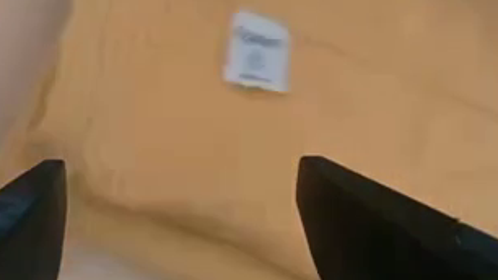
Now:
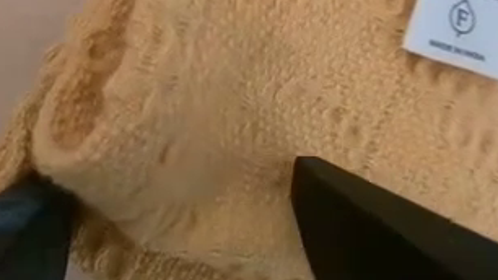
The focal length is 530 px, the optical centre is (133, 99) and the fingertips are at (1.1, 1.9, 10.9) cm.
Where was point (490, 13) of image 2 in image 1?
[271, 56]
